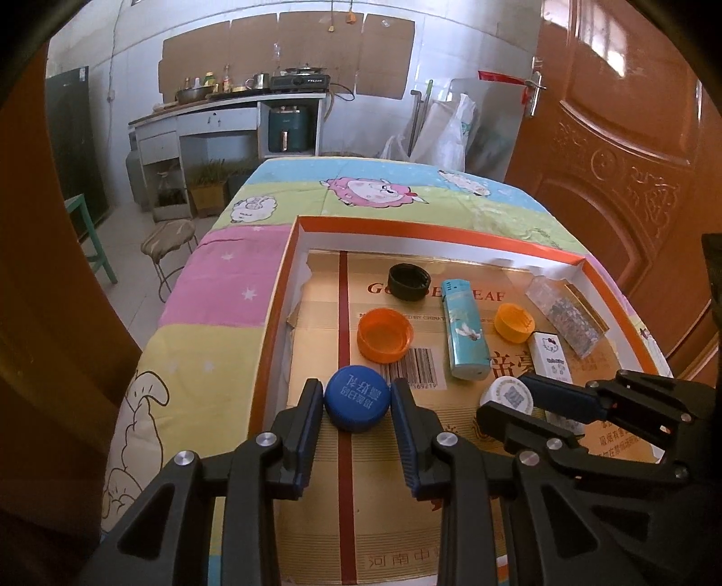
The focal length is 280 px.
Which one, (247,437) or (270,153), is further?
(270,153)

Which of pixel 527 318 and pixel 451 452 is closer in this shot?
pixel 451 452

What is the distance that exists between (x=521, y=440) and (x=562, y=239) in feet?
1.28

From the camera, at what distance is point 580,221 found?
0.55 meters

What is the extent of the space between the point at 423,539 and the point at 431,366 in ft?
0.31

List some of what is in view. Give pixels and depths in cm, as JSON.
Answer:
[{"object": "blue bottle cap", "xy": [357, 398], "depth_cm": 11.4}, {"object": "cartoon-print cloth", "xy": [226, 289], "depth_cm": 18.2}]

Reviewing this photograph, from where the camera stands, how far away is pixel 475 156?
127.6 centimetres

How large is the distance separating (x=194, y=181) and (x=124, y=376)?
5.873ft

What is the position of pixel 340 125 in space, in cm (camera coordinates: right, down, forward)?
(-12.1, -126.2, 152.0)

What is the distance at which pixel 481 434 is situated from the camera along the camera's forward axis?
126 mm

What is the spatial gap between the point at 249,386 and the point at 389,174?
37.7cm

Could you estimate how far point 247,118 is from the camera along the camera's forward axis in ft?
3.58

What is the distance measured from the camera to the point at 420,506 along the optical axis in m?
0.10

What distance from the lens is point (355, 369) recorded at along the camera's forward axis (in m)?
0.12

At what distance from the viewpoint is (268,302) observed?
0.18 m

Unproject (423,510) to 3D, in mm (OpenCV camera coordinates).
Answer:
(29, 88, 100)

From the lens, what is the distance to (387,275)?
206mm

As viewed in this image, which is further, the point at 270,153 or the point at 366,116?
the point at 366,116
